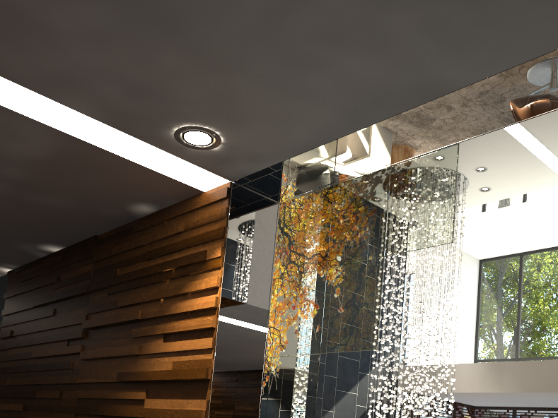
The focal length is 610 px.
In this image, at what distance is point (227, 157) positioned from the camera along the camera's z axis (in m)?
2.73

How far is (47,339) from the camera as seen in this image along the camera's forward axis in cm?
393

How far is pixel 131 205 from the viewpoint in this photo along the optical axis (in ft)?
10.9

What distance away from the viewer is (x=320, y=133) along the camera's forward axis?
2.49 meters

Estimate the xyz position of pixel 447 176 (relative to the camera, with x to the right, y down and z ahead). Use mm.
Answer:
(931, -161, 3613)

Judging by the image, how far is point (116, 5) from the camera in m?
1.92

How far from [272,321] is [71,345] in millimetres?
1383

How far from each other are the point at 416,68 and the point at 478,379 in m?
8.96

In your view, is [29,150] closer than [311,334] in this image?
Yes

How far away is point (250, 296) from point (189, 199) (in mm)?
618

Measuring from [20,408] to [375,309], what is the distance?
2.52 metres

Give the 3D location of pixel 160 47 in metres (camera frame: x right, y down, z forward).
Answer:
(-0.37, -0.48, 2.08)

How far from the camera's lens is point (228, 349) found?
2.71 metres

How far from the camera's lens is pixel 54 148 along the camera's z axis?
9.09ft

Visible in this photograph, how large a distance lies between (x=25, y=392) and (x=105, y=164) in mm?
2042

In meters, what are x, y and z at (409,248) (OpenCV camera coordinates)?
(0.75, 0.23, 3.63)

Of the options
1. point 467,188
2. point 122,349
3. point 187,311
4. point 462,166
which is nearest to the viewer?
point 187,311

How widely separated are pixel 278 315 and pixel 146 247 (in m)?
1.26

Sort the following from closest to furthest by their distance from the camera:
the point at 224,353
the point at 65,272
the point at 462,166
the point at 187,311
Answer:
the point at 224,353, the point at 187,311, the point at 65,272, the point at 462,166

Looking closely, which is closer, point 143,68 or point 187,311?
point 143,68

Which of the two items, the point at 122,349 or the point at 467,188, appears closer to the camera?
the point at 122,349

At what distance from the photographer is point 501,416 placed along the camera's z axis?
38.5 feet

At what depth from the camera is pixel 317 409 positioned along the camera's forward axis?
911 centimetres
